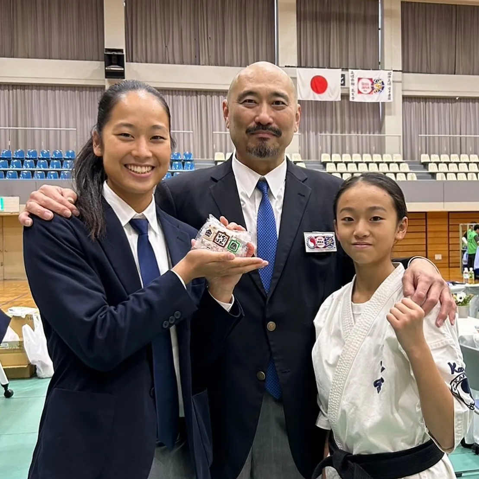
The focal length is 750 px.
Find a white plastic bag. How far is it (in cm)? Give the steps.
Location: (37, 347)
Opposite edges: (33, 313), (45, 377)
Apparent span = sqrt((45 - 33)^2 + (377 - 313)^2) = 65 px
Real span ≈ 38.3 cm
Depth = focal length * real span / apparent span = 750 * 38.3 / 65 = 441.9 cm
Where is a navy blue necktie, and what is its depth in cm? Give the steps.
Location: (160, 351)
Opposite edges: (139, 218), (172, 448)
Apparent span = sqrt((172 - 139)^2 + (448 - 218)^2) = 232 px
Real span ≈ 47.0 cm
Depth = focal length * real span / apparent span = 750 * 47.0 / 232 = 151.9 cm
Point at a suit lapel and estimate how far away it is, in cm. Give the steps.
Location: (230, 203)
Opposite edges: (218, 167), (264, 295)
Apparent span = sqrt((264 - 218)^2 + (295 - 167)^2) = 136 px
Real span ≈ 33.9 cm
Depth = focal length * real span / apparent span = 750 * 33.9 / 136 = 186.9 cm
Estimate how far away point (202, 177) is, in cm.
191.7
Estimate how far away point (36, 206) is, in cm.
145.4
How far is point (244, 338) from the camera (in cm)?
173.8
